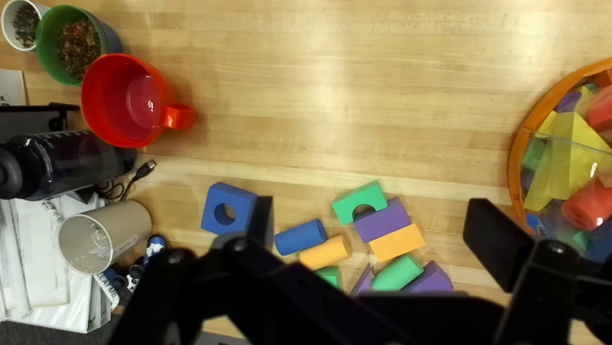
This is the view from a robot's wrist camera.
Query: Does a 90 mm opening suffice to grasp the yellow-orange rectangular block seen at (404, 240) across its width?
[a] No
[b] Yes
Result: b
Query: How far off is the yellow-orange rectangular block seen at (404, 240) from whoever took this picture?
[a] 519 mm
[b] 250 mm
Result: a
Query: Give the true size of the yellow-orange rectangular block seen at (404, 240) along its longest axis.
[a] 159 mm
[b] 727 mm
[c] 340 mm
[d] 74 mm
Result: d
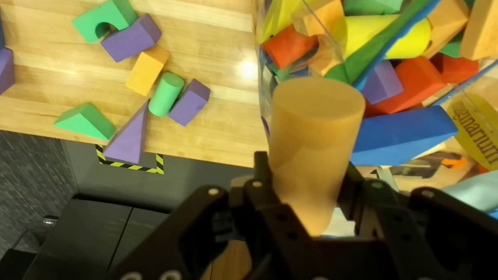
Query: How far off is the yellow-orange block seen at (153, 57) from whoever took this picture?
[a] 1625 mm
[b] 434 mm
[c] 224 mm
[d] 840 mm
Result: b
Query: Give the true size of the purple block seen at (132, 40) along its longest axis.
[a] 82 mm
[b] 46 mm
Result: a
